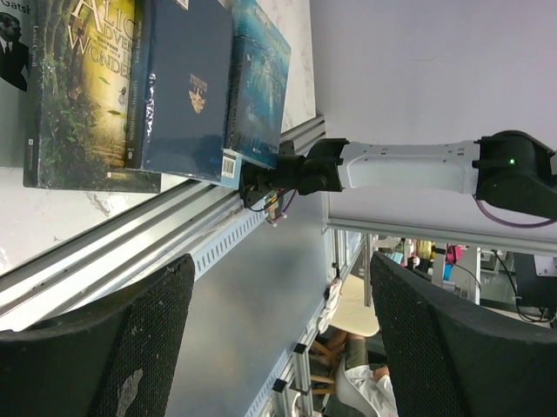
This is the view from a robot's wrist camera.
After applying np.flipud to the image, which would appear higher, the navy book at <183, 41> or the barcode sticker at <229, 162>? Return JSON.
Answer: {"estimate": "the barcode sticker"}
For someone looking through this camera's viewfinder, is the navy book at <183, 41> on their right or left? Return JSON.
Answer: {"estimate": "left"}
Suppose a half-photo thumbnail must include the navy book at <183, 41>. Which half, right or left, should it show? Return JSON.
Answer: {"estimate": "left"}
